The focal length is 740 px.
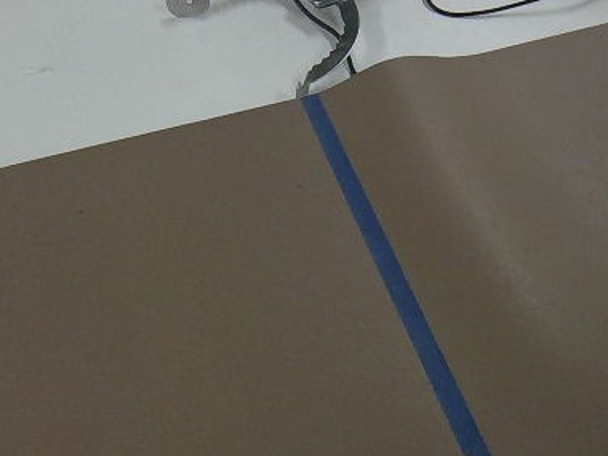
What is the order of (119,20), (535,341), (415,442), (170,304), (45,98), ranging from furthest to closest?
(119,20) → (45,98) → (170,304) → (535,341) → (415,442)

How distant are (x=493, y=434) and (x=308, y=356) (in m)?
0.083

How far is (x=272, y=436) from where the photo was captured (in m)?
0.297

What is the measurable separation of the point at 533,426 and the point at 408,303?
75 mm

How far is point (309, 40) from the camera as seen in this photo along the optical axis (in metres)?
0.597

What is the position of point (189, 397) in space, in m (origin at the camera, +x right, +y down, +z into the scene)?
(-0.047, 0.070, 0.309)

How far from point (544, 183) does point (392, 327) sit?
4.49 inches

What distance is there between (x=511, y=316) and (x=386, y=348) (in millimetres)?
57

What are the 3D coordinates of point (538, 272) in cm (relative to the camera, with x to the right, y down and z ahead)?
(10.7, 2.0, 33.6)

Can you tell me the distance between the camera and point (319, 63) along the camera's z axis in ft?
1.850

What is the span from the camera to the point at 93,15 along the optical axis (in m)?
0.622

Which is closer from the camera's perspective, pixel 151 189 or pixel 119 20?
pixel 151 189

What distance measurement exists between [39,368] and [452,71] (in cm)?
26.4

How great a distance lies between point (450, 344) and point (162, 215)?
15.2 centimetres

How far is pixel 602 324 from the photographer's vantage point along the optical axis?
0.318 m

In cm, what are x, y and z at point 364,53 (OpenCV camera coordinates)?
(4.7, -13.6, 58.8)

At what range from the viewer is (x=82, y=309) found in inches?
13.24

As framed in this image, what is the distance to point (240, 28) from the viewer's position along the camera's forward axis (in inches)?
23.95

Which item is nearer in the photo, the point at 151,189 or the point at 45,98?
the point at 151,189

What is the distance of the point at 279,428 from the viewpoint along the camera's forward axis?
0.299 meters

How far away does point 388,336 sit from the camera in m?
0.321

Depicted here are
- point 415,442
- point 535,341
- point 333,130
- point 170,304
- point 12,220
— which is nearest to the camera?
point 415,442
